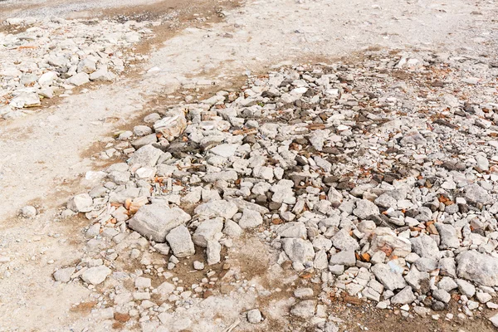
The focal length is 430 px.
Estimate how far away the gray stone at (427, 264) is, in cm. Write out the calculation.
Edge pixels: (414, 263), (437, 266)
Actual size ≈ 20.9 cm
Apparent size = √((437 − 414)² + (266 − 263)²) = 23 px
Depth = focal length × actual size ÷ apparent size = 430 × 20.9 ÷ 23 = 390.7 cm
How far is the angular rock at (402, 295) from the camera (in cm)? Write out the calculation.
Edge pixels: (391, 303), (411, 288)
Actual size ≈ 21.7 cm
Apparent size = √((411 − 391)² + (303 − 288)²) = 25 px
Depth = focal length × actual size ÷ apparent size = 430 × 21.7 ÷ 25 = 373.2 cm
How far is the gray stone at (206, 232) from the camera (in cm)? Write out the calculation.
Edge pixels: (192, 240), (223, 223)
Actual size ≈ 36.2 cm
Apparent size = √((223 − 192)² + (240 − 223)²) = 35 px
Depth = focal length × actual size ÷ apparent size = 430 × 36.2 ÷ 35 = 444.7 cm
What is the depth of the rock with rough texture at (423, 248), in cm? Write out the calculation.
Edge pixels: (411, 246), (438, 247)
Actual size ≈ 25.5 cm
Apparent size = √((438 − 411)² + (247 − 246)²) = 27 px
Depth = focal length × actual size ÷ apparent size = 430 × 25.5 ÷ 27 = 406.1 cm
